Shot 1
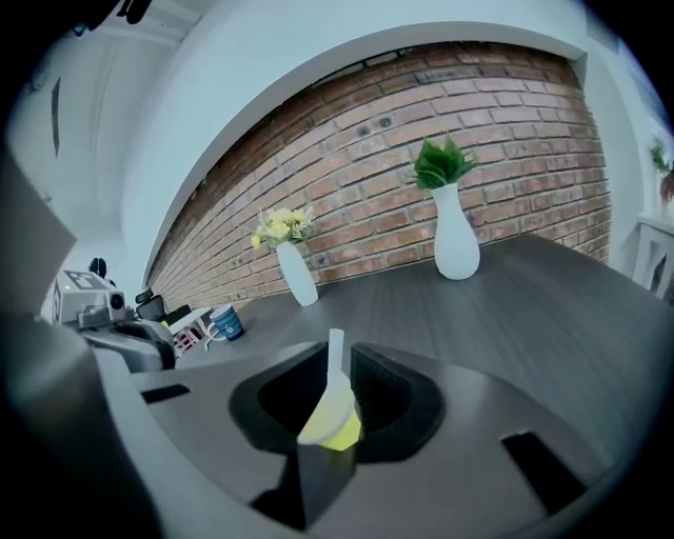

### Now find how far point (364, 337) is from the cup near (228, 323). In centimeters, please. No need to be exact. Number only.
40

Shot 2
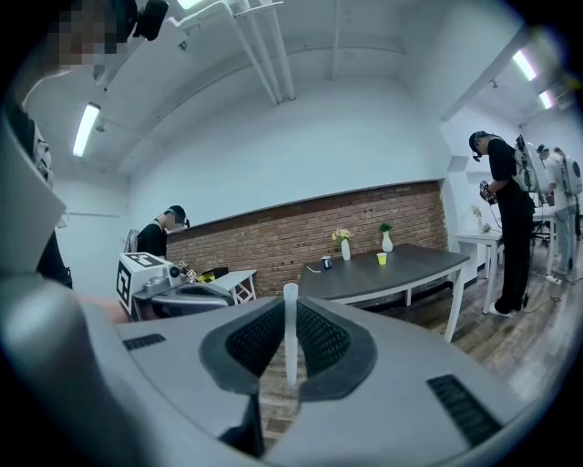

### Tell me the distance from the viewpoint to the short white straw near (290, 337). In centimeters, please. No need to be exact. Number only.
10

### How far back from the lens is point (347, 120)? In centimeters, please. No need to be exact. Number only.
128

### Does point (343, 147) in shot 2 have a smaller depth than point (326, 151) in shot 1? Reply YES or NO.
NO

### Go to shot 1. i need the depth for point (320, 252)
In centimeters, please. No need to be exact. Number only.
59

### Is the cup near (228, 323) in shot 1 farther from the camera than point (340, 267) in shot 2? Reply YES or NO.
NO

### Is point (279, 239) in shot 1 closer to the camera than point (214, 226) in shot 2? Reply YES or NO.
YES

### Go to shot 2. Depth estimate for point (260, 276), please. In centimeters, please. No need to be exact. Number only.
159

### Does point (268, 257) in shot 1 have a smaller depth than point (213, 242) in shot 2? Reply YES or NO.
YES

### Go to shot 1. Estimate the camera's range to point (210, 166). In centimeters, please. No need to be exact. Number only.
54

